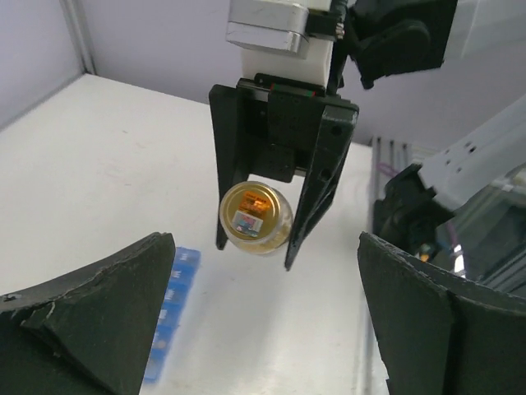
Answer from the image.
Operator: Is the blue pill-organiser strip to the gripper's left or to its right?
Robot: Left
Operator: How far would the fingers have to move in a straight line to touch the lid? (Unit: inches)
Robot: About 2.2 inches
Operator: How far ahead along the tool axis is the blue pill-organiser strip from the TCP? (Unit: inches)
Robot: About 5.4 inches
